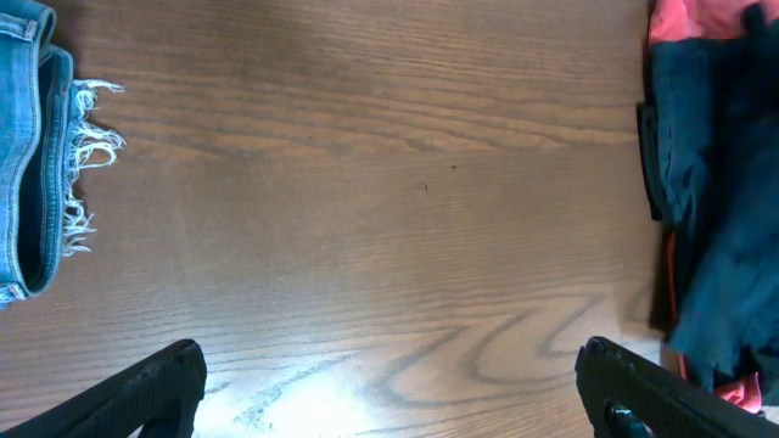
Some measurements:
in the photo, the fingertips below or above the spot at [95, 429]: Above.
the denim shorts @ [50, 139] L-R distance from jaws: 0.225 metres left.
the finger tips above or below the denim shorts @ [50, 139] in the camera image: Below.
